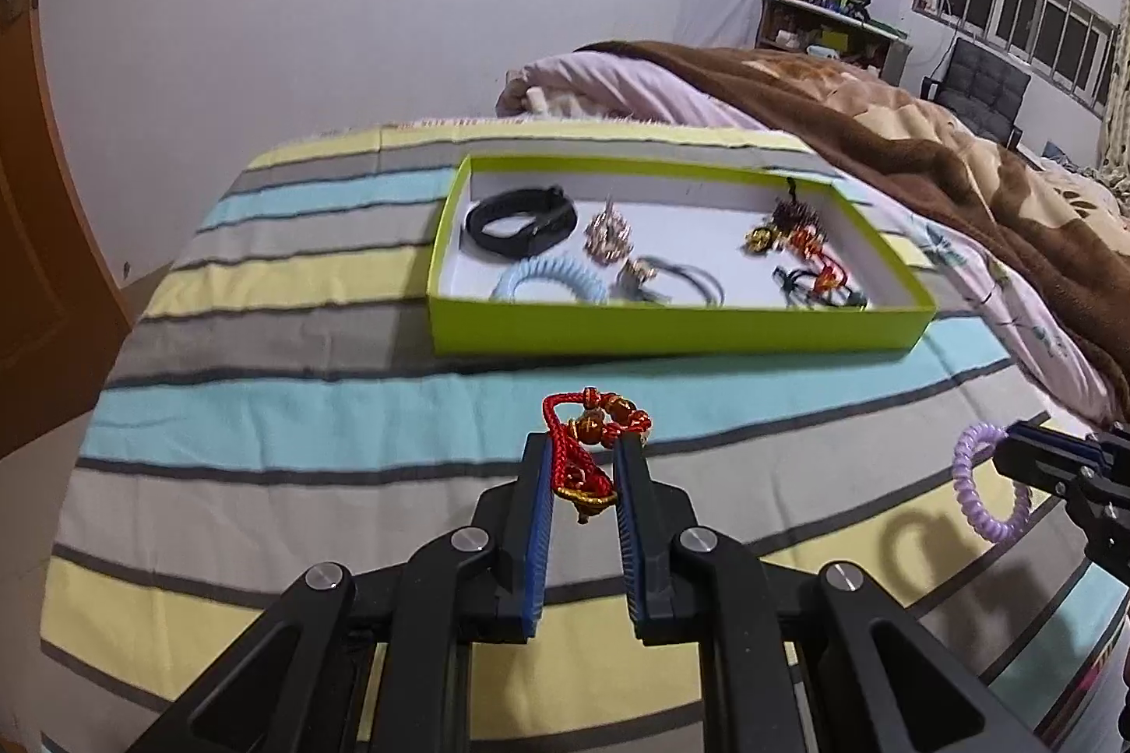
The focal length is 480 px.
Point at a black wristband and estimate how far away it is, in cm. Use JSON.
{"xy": [554, 205], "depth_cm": 29.8}
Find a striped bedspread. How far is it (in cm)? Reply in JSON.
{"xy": [278, 423], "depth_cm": 17.3}
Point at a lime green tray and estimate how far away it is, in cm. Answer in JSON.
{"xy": [684, 212], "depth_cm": 33.1}
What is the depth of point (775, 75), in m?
0.72
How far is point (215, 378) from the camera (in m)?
0.18
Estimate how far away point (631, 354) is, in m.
0.23
